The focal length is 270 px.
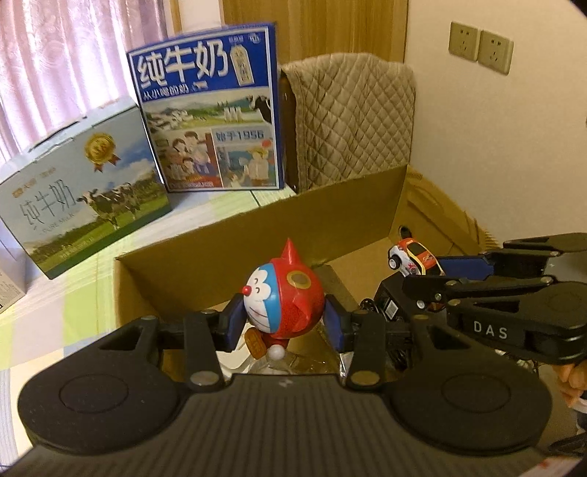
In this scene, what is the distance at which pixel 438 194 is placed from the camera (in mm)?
263

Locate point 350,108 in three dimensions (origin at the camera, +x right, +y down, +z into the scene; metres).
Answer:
(0.139, -0.277, 0.544)

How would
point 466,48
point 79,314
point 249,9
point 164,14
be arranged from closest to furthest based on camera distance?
point 79,314
point 249,9
point 466,48
point 164,14

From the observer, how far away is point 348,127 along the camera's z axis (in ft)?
1.85

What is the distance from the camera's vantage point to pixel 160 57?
300 millimetres

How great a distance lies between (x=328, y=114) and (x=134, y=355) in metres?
0.56

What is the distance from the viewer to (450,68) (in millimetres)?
497

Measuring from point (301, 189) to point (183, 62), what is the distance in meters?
0.37

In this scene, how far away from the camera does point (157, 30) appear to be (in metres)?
0.81

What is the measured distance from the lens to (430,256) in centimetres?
18.8

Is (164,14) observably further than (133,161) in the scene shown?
Yes

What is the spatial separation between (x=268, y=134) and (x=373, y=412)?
0.40 metres

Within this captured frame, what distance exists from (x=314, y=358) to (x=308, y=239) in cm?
13.2

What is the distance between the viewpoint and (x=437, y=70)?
1.747 ft

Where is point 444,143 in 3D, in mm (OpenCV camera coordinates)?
(426, -248, 628)

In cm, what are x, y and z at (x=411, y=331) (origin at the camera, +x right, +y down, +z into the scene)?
(4.4, 3.4, 8.6)

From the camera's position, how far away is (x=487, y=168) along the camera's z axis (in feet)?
1.76

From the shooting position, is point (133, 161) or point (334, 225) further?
point (133, 161)

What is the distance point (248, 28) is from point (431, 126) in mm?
576

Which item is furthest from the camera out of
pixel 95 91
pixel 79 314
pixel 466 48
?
pixel 95 91

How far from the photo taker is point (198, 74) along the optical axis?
323 mm

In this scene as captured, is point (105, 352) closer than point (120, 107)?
Yes

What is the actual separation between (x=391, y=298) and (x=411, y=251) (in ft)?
0.32
